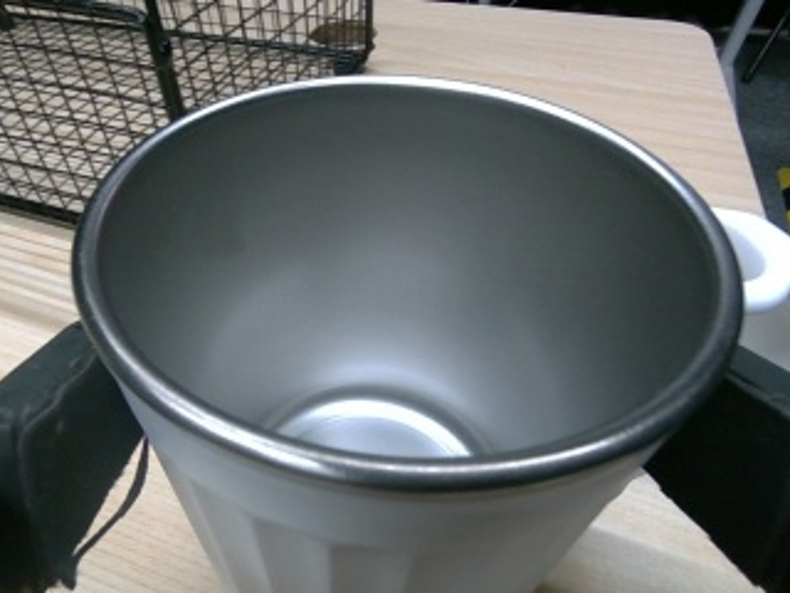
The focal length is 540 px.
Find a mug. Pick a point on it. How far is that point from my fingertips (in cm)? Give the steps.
Where the fingertips would meet: at (374, 327), depth ≈ 11.2 cm
Mug: at (408, 282), depth ≈ 12.0 cm
Forward = object depth − fingertip depth = 12.0 − 11.2 = 0.8 cm
Right of the fingertips ≈ 0.8 cm
Down from the fingertips ≈ -0.9 cm
Distance = √(forward² + right² + down²) = √(0.8² + 0.8² + (-0.9)²) = 1.4 cm
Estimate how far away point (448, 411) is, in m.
0.13
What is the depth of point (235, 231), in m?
0.10
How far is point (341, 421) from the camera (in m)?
0.13
